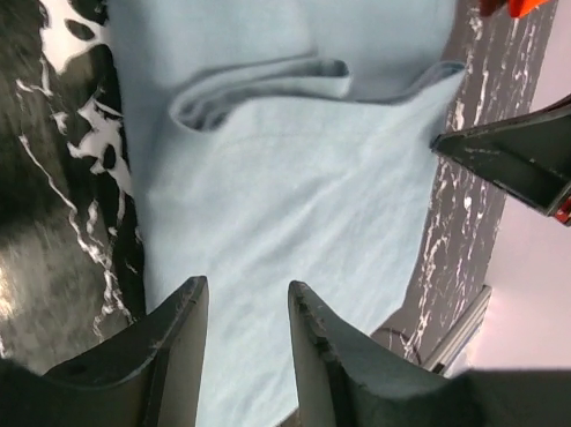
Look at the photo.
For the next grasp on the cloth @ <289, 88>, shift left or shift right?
Right
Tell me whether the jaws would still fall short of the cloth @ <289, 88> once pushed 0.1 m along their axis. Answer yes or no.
No
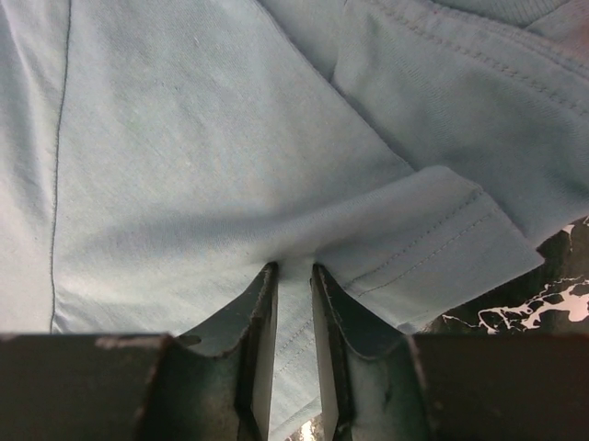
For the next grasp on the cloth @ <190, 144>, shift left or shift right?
Left
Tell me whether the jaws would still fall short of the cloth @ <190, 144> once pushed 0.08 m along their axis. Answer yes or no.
No
